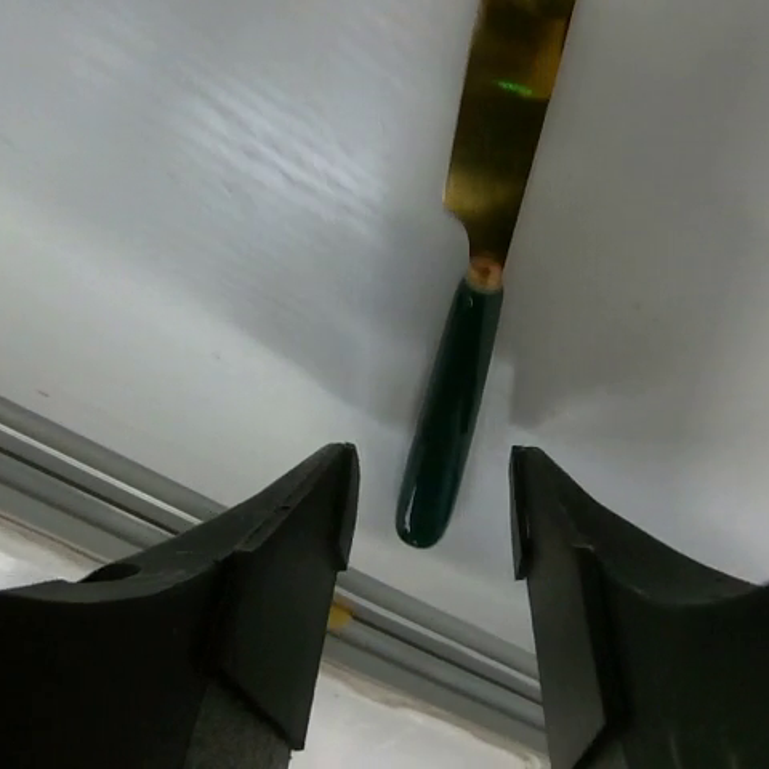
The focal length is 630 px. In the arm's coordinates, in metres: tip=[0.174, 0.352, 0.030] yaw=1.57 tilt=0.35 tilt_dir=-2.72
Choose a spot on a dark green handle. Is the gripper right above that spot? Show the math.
Dark green handle: at (450, 417)
Where the gripper would land: (439, 435)
Error right in the picture ~ 0.003 m
Error up in the picture ~ 0.006 m
Picture right, in the arm's axes = (cos(yaw), sin(yaw)) = (cos(1.57), sin(1.57)) = (0.001, 1.000)
Picture up, in the arm's axes = (-sin(yaw), cos(yaw)) = (-1.000, 0.001)
Move = error right * picture right + error up * picture up = 0.003 * (0.001, 1.000) + 0.006 * (-1.000, 0.001) = (-0.006, 0.003) m
Target = tip + move = (0.174, 0.352) + (-0.006, 0.003) = (0.168, 0.355) m
Distance to move = sqrt((-0.006)**2 + 0.003**2) = 0.007 m
Lined up (within 0.02 m)? 0.007 < 0.02, so yes
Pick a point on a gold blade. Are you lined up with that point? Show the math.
Gold blade: at (507, 96)
Where the gripper would land: (439, 435)
Error right in the picture ~ 0.014 m
Error up in the picture ~ 0.078 m
Picture right, in the arm's axes = (cos(yaw), sin(yaw)) = (cos(1.57), sin(1.57)) = (0.001, 1.000)
Picture up, in the arm's axes = (-sin(yaw), cos(yaw)) = (-1.000, 0.001)
Move = error right * picture right + error up * picture up = 0.014 * (0.001, 1.000) + 0.078 * (-1.000, 0.001) = (-0.078, 0.014) m
Target = tip + move = (0.174, 0.352) + (-0.078, 0.014) = (0.096, 0.366) m
Distance to move = sqrt((-0.078)**2 + 0.014**2) = 0.079 m
Lined up (within 0.02 m)? 0.079 >= 0.02, so no
